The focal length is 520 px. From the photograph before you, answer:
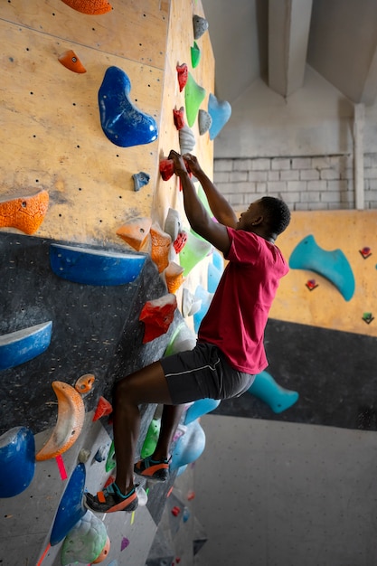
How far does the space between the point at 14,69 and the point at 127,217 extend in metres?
0.49

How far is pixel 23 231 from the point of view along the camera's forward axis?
1.34m

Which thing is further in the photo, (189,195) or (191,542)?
(191,542)

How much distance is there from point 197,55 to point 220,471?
3336mm

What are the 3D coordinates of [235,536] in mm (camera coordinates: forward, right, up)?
(4320, 388, -2094)

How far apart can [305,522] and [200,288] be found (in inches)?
104

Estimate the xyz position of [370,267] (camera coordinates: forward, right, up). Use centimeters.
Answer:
(423, 147, 13)

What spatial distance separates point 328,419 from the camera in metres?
4.23

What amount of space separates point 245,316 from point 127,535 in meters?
1.52

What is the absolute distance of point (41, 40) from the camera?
143 centimetres

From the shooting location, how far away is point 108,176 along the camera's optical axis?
4.85ft

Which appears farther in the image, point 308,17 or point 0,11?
point 308,17

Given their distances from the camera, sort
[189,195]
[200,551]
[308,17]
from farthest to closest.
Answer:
[200,551] → [308,17] → [189,195]

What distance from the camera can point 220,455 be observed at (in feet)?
14.4

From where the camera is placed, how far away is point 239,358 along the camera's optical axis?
5.65 feet

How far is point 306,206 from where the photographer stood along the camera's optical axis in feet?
14.8

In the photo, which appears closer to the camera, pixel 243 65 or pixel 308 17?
pixel 308 17

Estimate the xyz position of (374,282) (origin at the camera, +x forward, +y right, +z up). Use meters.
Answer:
(4.21, 1.50, 0.00)

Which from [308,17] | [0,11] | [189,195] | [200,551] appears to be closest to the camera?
[0,11]

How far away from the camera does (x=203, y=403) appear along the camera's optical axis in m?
2.43

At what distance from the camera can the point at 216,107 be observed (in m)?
2.71

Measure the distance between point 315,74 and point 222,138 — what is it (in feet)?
3.26

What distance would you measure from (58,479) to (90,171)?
0.91m
